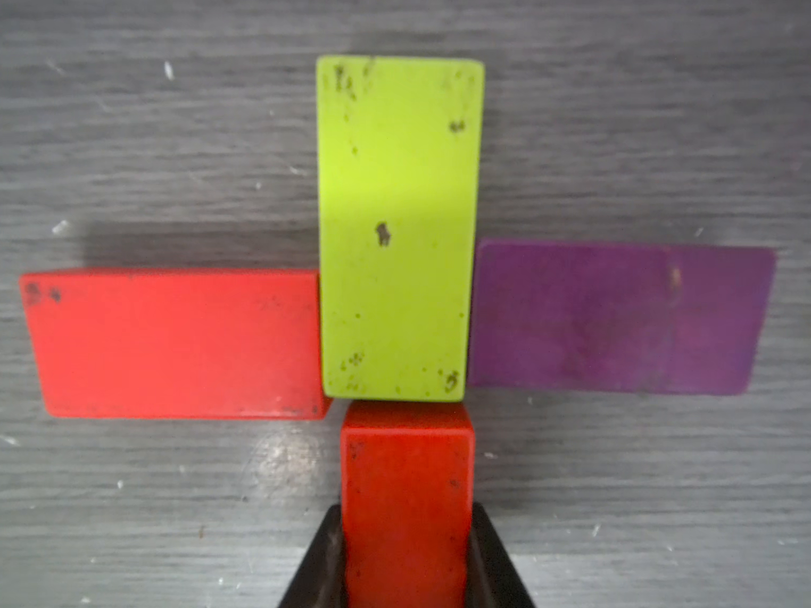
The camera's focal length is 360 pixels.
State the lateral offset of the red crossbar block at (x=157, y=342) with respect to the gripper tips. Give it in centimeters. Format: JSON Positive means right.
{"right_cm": -5.3}
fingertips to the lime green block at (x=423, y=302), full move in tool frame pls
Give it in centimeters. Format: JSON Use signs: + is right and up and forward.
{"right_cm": 0.2, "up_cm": 5.9, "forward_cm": 0.1}
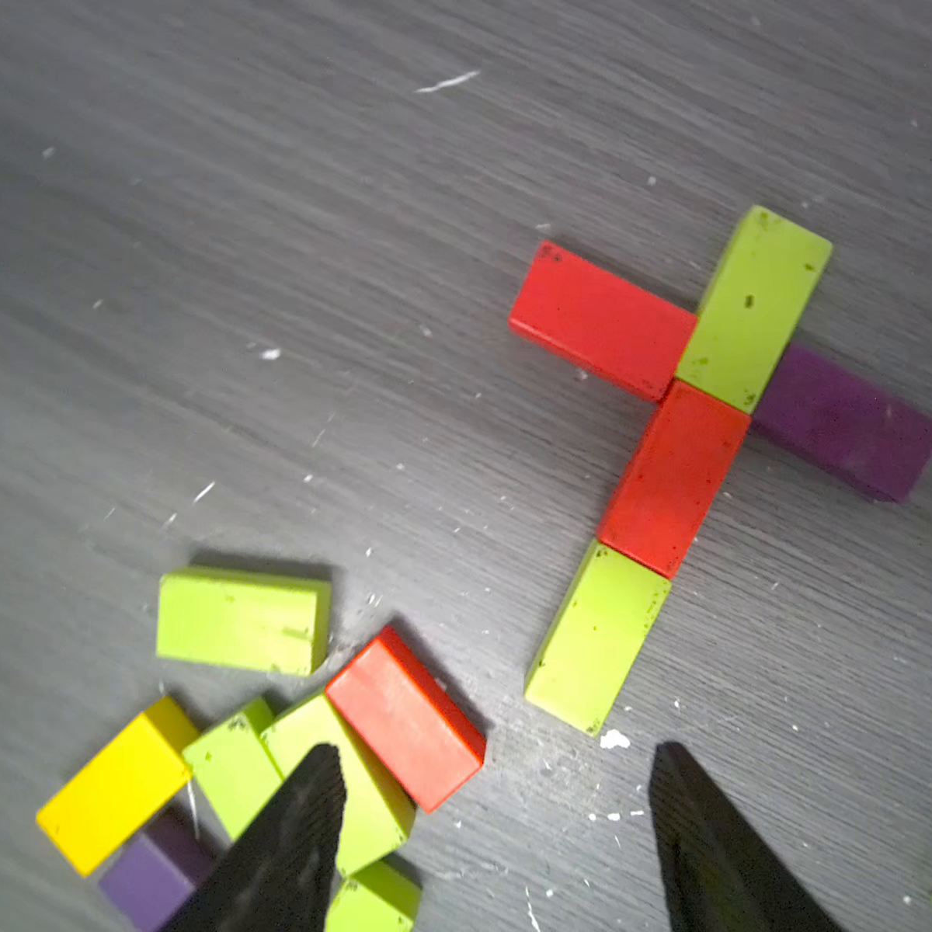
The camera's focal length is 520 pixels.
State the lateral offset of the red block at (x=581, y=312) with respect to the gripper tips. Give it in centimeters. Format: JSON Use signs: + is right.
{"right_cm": 2.5}
